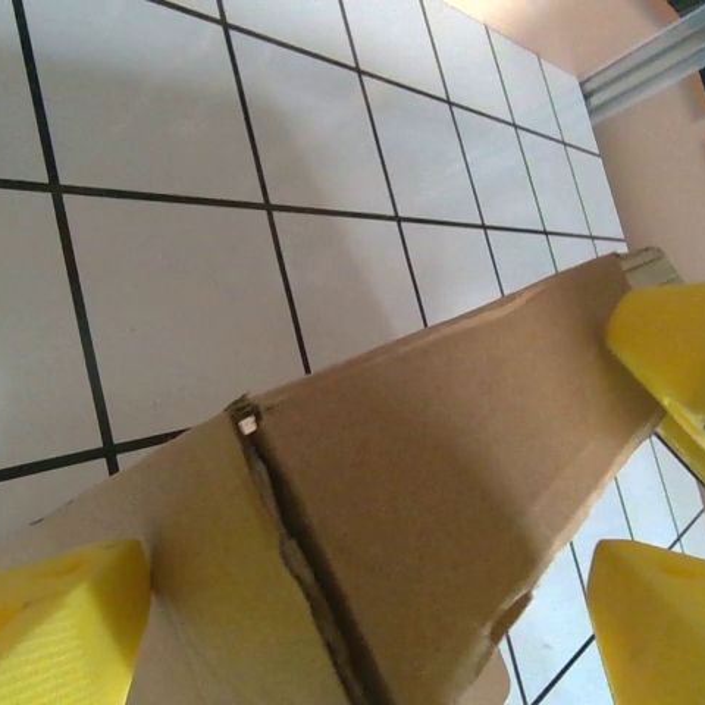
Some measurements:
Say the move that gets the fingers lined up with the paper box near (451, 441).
Move the gripper 1.2 cm right and 2.2 cm up.
